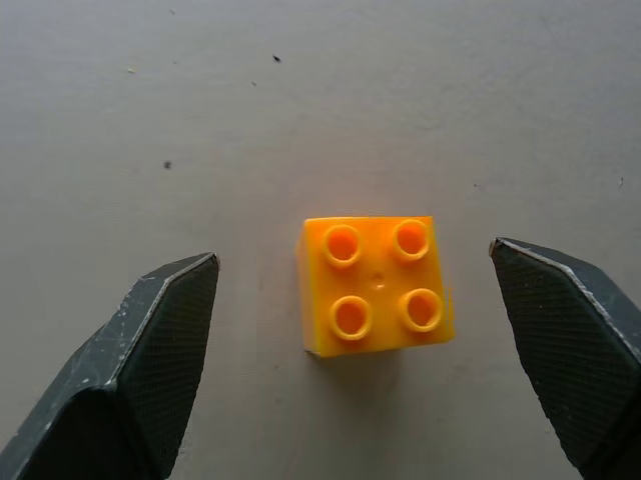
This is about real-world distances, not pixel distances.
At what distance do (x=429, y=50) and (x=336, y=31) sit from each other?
0.118ft

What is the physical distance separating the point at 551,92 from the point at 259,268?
0.129 m

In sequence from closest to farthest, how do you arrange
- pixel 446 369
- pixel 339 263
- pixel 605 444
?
pixel 605 444, pixel 339 263, pixel 446 369

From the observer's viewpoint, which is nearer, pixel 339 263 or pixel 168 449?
pixel 168 449

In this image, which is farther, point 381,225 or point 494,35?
point 494,35

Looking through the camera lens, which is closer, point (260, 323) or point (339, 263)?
point (339, 263)

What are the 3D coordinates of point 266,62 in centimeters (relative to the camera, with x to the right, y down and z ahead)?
(-1.9, -6.3, 13.9)

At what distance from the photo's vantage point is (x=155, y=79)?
13.2cm

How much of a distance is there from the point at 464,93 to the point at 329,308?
4.01 inches

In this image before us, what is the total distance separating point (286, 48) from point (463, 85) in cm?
6.6

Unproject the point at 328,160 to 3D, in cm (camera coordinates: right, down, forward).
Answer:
(0.3, -2.7, 13.2)

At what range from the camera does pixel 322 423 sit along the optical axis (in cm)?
11.0

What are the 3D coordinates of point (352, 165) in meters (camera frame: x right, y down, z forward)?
(0.011, -0.025, 0.133)

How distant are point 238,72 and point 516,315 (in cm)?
11.5

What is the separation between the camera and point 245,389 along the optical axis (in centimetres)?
10.9

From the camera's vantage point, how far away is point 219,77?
135mm

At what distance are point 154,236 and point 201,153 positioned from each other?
3.1 centimetres

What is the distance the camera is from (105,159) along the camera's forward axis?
12.2 cm

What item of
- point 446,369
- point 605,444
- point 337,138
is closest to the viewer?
point 605,444

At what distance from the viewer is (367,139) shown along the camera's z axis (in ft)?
0.447

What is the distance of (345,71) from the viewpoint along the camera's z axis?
5.60 inches

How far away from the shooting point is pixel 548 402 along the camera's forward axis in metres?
0.077

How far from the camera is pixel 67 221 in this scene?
116 millimetres
